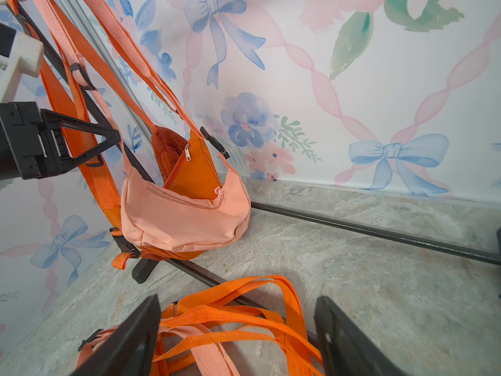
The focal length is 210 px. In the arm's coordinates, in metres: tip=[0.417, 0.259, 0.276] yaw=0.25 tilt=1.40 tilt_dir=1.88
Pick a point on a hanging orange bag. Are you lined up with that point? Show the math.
Hanging orange bag: pixel (191, 165)
Where the gripper would land if lowered vertically: below the picture
Error right in the picture ≈ -0.150 m
Error up in the picture ≈ 0.344 m
Picture right, in the arm's axes = (cos(yaw), sin(yaw)) = (cos(0.25), sin(0.25)) = (0.969, 0.247)
Picture up, in the arm's axes = (-sin(yaw), cos(yaw)) = (-0.247, 0.969)
Move = error right · picture right + error up · picture up = -0.150 · (0.969, 0.247) + 0.344 · (-0.247, 0.969) = (-0.230, 0.296) m
New position = tip + move = (0.417, 0.259) + (-0.230, 0.296) = (0.187, 0.555) m
Length of the move = √((-0.230)² + 0.296²) = 0.375 m
Lined up (within 0.02 m)? 0.375 ≥ 0.02, so no
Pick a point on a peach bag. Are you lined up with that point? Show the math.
Peach bag: pixel (182, 215)
Where the gripper would land if lowered vertically: below the picture
Error right in the picture ≈ -0.165 m
Error up in the picture ≈ 0.239 m
Picture right, in the arm's axes = (cos(yaw), sin(yaw)) = (cos(0.25), sin(0.25)) = (0.969, 0.247)
Picture up, in the arm's axes = (-sin(yaw), cos(yaw)) = (-0.247, 0.969)
Move = error right · picture right + error up · picture up = -0.165 · (0.969, 0.247) + 0.239 · (-0.247, 0.969) = (-0.219, 0.191) m
New position = tip + move = (0.417, 0.259) + (-0.219, 0.191) = (0.198, 0.450) m
Length of the move = √((-0.219)² + 0.191²) = 0.291 m
Lined up (within 0.02 m)? 0.291 ≥ 0.02, so no
